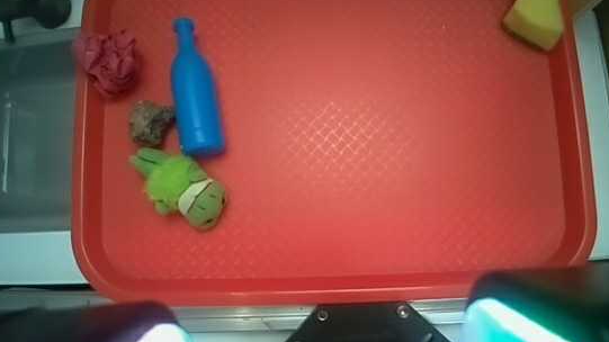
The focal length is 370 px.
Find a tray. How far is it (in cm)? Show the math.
Position in the image: (363, 122)
Opposite edges: (76, 122), (585, 115)
Apparent span = sqrt((585 - 76)^2 + (122 - 115)^2) = 509 px
Real span: about 41.3 cm
Distance = focal length * real span / apparent span = 370 * 41.3 / 509 = 30.0 cm
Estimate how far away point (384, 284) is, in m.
0.284
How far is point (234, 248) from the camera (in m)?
0.292
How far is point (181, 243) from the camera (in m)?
0.292
